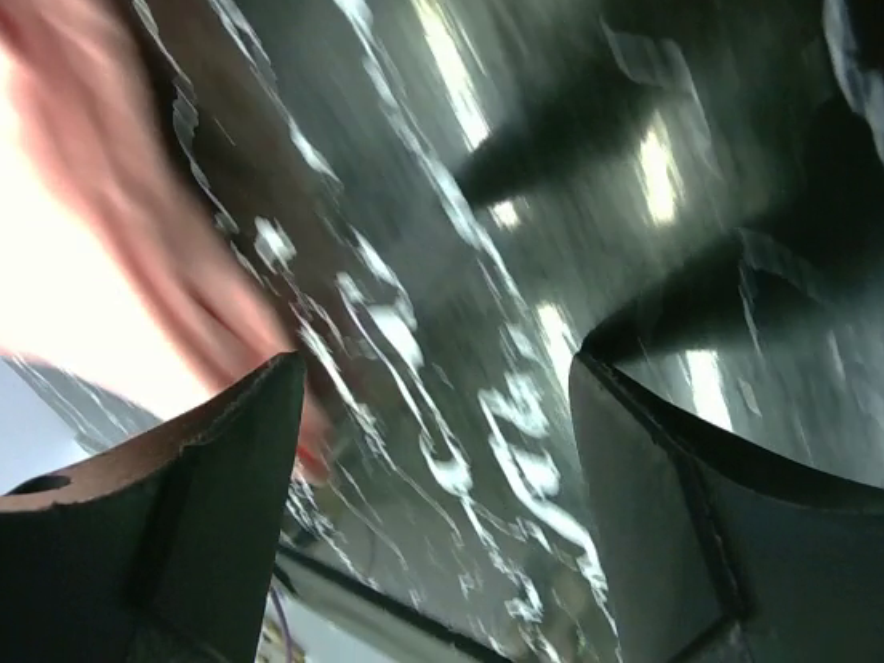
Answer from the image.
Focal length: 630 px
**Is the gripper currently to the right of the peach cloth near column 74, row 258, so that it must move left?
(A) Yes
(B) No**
(A) Yes

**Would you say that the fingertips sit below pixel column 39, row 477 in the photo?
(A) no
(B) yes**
(A) no

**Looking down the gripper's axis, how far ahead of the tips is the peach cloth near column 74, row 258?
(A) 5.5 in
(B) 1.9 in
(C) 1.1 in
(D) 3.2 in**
(B) 1.9 in

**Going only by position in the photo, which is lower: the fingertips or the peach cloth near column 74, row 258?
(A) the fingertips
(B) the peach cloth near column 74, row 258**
(A) the fingertips

